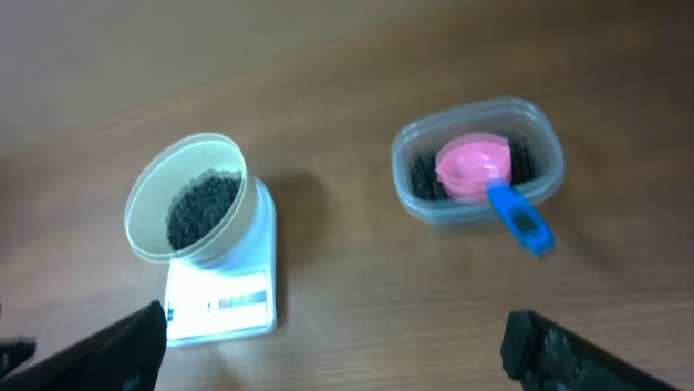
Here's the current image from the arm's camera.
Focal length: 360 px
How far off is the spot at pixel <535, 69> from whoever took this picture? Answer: 486 mm or so.
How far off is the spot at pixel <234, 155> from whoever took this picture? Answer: 458 mm or so.
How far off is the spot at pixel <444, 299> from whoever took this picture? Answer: 376 mm or so.
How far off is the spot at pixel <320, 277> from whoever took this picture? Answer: 431 mm or so.
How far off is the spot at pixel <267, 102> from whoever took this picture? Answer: 619 mm or so.
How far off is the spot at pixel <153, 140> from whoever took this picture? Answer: 669 mm or so.
